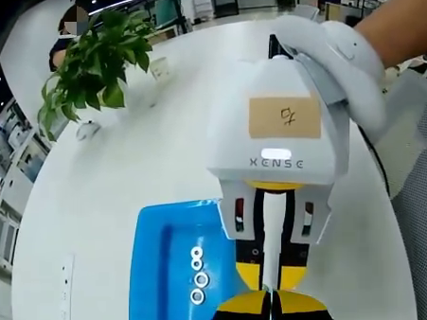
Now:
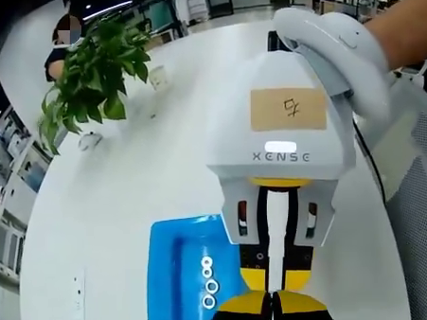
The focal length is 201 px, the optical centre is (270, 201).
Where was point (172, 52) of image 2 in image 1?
[176, 47]
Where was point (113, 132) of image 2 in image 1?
[111, 121]
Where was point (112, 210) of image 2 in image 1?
[104, 198]
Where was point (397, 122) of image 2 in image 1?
[402, 114]
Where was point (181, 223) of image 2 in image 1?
[172, 208]
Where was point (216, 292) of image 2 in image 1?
[205, 285]
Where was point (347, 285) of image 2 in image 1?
[350, 282]
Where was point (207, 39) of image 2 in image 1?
[211, 35]
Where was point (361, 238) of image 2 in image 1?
[365, 231]
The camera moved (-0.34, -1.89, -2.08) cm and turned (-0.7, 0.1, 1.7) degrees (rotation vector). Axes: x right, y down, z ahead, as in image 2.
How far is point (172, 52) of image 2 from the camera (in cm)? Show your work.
Same point in image 1: (176, 47)
Lens distortion: too large to triangulate
Depth ≈ 79.7 cm
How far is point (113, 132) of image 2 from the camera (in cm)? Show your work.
Same point in image 1: (111, 121)
Lens distortion: too large to triangulate
Depth ≈ 45.8 cm
